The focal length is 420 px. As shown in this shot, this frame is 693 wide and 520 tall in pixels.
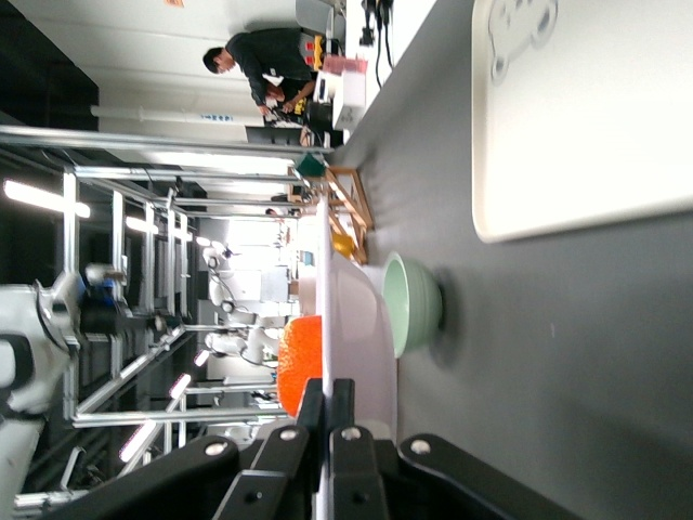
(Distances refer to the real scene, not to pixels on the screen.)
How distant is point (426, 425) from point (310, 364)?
43.2 centimetres

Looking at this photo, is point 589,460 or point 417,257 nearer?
point 589,460

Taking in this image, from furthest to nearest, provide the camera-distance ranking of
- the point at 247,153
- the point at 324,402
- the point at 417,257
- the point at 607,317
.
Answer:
1. the point at 247,153
2. the point at 417,257
3. the point at 607,317
4. the point at 324,402

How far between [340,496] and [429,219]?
0.529 m

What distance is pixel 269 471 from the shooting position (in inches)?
3.97

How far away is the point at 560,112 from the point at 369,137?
73.2cm

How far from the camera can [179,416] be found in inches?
80.40

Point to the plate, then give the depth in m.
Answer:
(355,314), 0.182 m

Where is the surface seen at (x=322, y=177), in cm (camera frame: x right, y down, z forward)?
(-7.5, -23.0, 114.3)

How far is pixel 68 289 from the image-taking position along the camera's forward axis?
65.7cm

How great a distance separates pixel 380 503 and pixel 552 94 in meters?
0.332

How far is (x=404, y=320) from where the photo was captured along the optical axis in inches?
23.52

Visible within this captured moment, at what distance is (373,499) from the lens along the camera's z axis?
0.087 metres

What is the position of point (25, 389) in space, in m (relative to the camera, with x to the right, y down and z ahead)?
(-0.462, 0.182, 0.591)

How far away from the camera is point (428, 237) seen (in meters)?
0.595

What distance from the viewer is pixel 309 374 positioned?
21.0 centimetres

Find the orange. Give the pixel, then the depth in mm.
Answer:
[300, 363], 215 mm

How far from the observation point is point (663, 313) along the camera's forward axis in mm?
228

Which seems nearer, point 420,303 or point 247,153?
point 420,303
